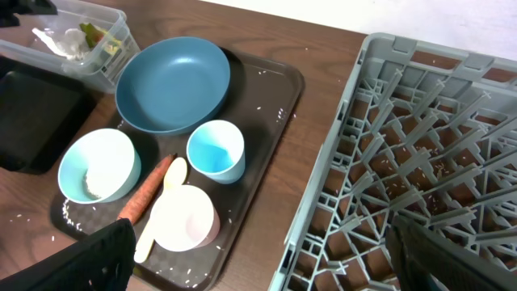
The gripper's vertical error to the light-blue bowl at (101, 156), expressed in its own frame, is 13.4 cm down.
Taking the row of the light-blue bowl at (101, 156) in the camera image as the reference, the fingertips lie below it.
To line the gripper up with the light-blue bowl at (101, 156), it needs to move 26.9 cm left.
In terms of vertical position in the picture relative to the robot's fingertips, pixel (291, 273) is further down.
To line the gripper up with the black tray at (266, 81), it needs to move 1.7 cm right.
